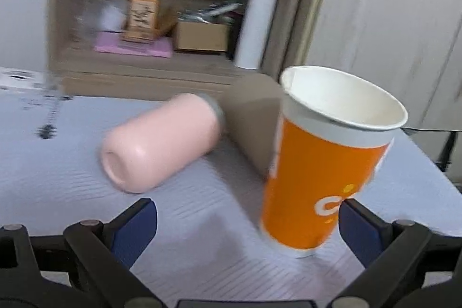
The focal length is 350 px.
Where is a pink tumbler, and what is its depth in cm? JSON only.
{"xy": [159, 142], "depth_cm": 28.1}
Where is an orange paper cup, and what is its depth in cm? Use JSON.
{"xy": [338, 125], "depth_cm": 19.5}
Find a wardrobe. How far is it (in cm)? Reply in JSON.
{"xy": [401, 7], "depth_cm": 66.0}
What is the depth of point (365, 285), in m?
0.07
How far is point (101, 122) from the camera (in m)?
0.36
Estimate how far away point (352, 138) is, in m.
0.20
